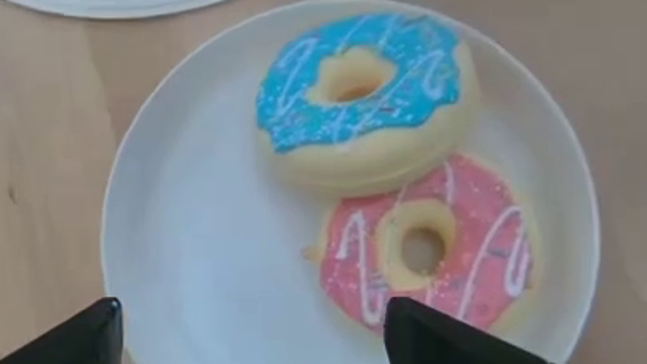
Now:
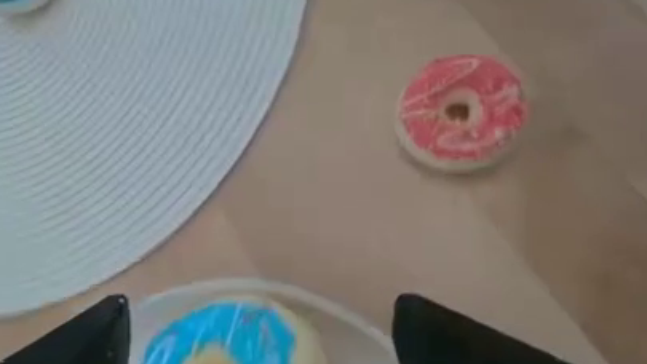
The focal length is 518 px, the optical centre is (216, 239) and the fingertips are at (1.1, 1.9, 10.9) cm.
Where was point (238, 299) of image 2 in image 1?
[393, 9]
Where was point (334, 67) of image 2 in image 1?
out of view
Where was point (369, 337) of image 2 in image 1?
[525, 80]
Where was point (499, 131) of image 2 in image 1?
out of view
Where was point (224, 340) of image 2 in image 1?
[377, 41]
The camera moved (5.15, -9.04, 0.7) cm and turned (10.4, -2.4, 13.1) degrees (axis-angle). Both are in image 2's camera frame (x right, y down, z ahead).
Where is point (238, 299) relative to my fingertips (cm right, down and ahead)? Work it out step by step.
Match in image 1: (393, 9)
Lens distortion: small
With the camera's turn undone = (393, 9) rotated by (-10.4, 2.4, -13.1) degrees = (361, 78)
Shift in y = 78 - 299 = -221 px
Pixels from centre = 78 - 239 = -161 px
Depth = (focal length · move down - pixels from centre · move ahead) / shift = (518 · (-9.04) - (-161) · 0.7) / (-221) = (-4682.72 - (-112.7)) / (-221) = -4570.02 / (-221) = 20.7 cm
Right of the camera = (x - centre x) · depth / focal length = (238 - 216) · 20.7 / 518 = 0.9 cm
Down from the camera = (y - centre y) · depth / focal length = (299 - 239) · 20.7 / 518 = 2.4 cm
Offset = (right, down, depth) - fingertips = (0.9, 2.4, 20.7) - (1.1, 1.9, 10.9) = (-0.2, 0.5, 9.8) cm
Between the fingers? no
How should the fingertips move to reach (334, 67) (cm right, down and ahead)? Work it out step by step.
Match in image 1: out of view, so can't triangulate
Depth ≈ 24.1 cm
Right of the camera = (x - centre x) · depth / focal length = (334 - 216) · 24.1 / 518 = 5.5 cm
Down from the camera = (y - centre y) · depth / focal length = (67 - 239) · 24.1 / 518 = -8.0 cm
Offset = (right, down, depth) - fingertips = (5.5, -8.0, 24.1) - (1.1, 1.9, 10.9) = (4.4, -9.9, 13.2) cm
Between the fingers? no
